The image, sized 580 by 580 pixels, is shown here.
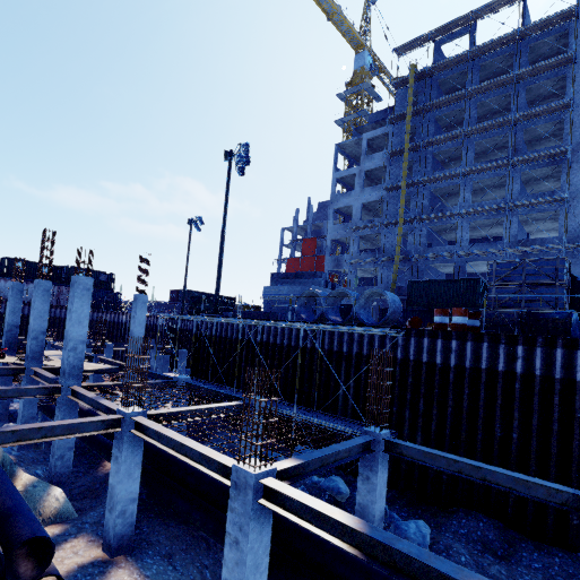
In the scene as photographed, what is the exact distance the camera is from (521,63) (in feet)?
120

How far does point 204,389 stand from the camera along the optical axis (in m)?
15.7

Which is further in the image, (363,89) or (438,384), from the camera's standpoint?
(363,89)

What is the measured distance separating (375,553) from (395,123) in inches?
1823

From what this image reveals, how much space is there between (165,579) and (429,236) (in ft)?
130

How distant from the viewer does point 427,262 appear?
38.9m

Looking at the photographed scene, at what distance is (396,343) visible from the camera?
1497 centimetres

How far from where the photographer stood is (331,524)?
5.48 m

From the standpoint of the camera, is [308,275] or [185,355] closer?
[308,275]

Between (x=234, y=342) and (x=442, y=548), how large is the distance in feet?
45.5

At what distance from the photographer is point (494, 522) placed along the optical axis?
11587 millimetres

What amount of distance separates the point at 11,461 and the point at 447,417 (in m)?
15.7

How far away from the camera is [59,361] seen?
60.5 ft

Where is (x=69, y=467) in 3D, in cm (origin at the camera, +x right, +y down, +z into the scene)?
(-828, 669, 1268)

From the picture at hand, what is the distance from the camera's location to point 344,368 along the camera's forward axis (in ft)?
52.9

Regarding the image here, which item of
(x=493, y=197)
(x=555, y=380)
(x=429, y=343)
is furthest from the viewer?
(x=493, y=197)

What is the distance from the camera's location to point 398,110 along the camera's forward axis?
43.9 meters

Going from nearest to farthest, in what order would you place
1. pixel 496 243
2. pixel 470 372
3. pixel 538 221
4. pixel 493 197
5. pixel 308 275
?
pixel 470 372, pixel 308 275, pixel 496 243, pixel 538 221, pixel 493 197

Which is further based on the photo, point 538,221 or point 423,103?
point 423,103

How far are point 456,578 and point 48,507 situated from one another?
1323 cm

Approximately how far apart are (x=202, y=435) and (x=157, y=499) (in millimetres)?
6692

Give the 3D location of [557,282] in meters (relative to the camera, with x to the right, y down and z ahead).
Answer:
(8.84, -0.19, 12.60)

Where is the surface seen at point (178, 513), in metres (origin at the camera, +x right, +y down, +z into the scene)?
(-3.53, 7.06, 10.72)
